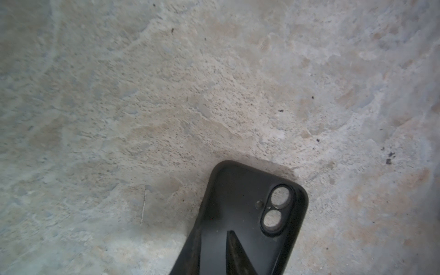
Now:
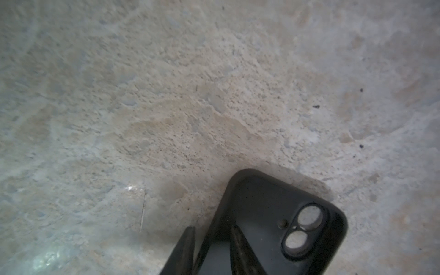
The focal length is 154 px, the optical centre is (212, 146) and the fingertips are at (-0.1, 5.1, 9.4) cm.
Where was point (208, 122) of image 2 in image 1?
[197, 126]
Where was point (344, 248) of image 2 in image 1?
[314, 226]
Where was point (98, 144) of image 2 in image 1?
[104, 147]
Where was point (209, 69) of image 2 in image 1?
[196, 84]
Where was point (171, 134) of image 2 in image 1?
[167, 136]
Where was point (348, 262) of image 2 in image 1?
[320, 238]
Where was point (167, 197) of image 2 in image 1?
[165, 191]
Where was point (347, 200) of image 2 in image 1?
[312, 184]
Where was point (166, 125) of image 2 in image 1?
[163, 129]
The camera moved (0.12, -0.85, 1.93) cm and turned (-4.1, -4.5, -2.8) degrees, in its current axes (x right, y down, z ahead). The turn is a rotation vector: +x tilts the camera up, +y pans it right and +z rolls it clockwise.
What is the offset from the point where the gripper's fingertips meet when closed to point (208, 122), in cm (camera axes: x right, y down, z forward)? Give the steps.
In image 1: (197, 126)
Lens distortion: small
Corrected for the turn = (197, 126) rotated by (4.1, 4.5, 2.8) degrees = (210, 114)
Shift in y = 114 - 122 = -8 px, too small to triangulate
Estimated depth ≈ 8.6 cm
Right of the camera = (x - centre x) * depth / focal length = (208 - 212) * 8.6 / 154 = -0.2 cm
Down from the camera = (y - centre y) * depth / focal length = (122 - 146) * 8.6 / 154 = -1.3 cm
From the fingertips = (right, down, depth) - fingertips = (-0.2, -1.3, 8.6) - (-0.1, 5.1, 9.4) = (-0.1, -6.4, -0.8) cm
Would the fingertips close on that exact spot? no
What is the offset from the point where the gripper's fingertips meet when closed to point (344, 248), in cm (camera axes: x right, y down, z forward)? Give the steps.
In image 1: (314, 226)
Lens distortion: small
Corrected for the turn = (314, 226) rotated by (4.1, 4.5, 2.8) degrees = (324, 222)
Shift in y = 222 - 248 = -26 px
Pixels from centre = 222 - 146 = 76 px
Depth = (focal length * move down - pixels from centre * move ahead) / shift = (154 * (-0.85) - 76 * 1.93) / (-26) = (-130.9 - 146.68) / (-26) = -277.58 / (-26) = 10.7 cm
Right of the camera ≈ 9.2 cm
Down from the camera ≈ 6.6 cm
From the fingertips = (right, down, depth) - fingertips = (9.2, 6.6, 10.7) - (-0.1, 5.1, 9.4) = (9.3, 1.5, 1.3) cm
Would the fingertips close on that exact spot? no
